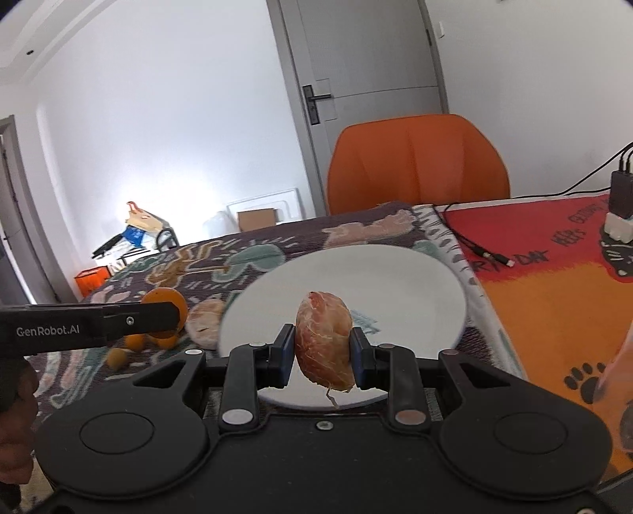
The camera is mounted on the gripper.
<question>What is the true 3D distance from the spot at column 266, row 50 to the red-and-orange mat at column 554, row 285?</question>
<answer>1740 millimeters</answer>
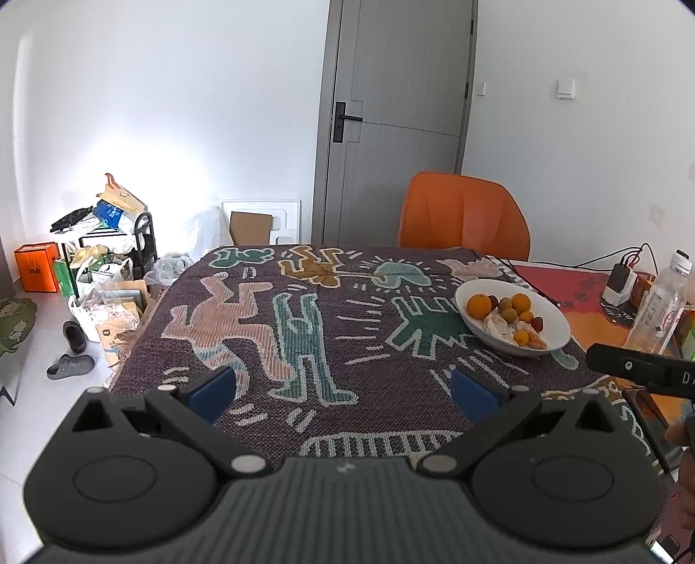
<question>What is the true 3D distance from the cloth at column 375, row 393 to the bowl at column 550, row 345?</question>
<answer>289 millimeters</answer>
